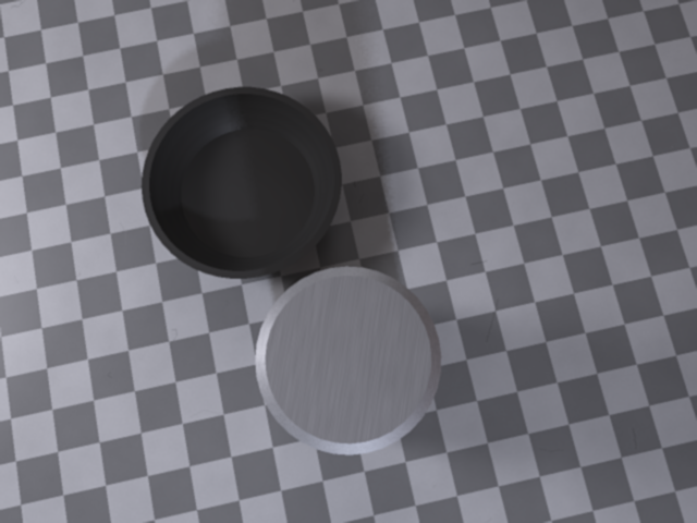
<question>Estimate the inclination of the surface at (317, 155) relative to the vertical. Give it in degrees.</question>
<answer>32 deg.</answer>
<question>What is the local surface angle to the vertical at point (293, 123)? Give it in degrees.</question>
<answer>30 deg.</answer>
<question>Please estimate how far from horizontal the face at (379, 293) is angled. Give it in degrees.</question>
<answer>0 deg.</answer>
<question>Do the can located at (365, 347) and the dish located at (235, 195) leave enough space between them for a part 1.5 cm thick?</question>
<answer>Yes.</answer>
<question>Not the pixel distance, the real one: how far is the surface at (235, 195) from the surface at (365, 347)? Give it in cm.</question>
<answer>16.4 cm.</answer>
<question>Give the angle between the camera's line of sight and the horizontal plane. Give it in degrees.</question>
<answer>79 deg.</answer>
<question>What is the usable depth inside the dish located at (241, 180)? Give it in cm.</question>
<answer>2.1 cm.</answer>
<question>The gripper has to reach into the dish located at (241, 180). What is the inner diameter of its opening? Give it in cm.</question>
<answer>9.8 cm.</answer>
